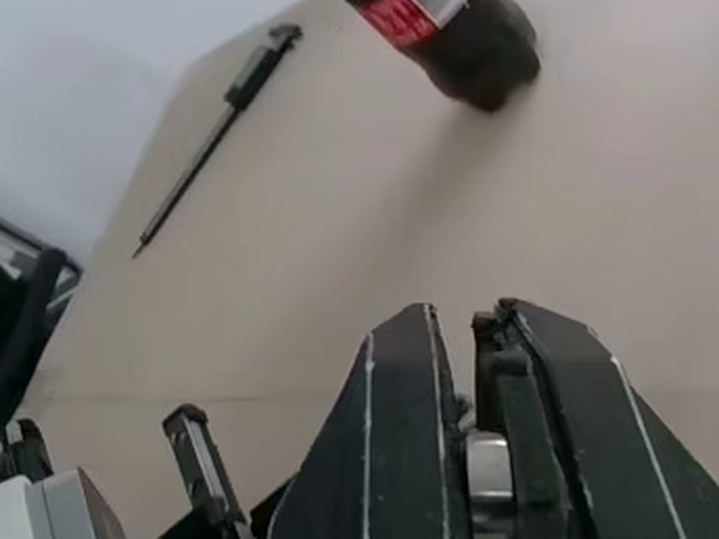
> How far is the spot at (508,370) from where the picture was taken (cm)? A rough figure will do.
It's 8 centimetres away.
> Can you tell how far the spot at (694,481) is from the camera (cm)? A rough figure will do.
6 centimetres, roughly.
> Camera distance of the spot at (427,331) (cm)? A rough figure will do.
8 centimetres or so.
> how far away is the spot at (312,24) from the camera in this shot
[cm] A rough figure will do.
The camera is 69 centimetres from the spot at (312,24).
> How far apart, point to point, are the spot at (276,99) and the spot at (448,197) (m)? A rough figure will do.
About 0.28 metres apart.
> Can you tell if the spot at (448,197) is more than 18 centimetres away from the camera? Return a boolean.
True
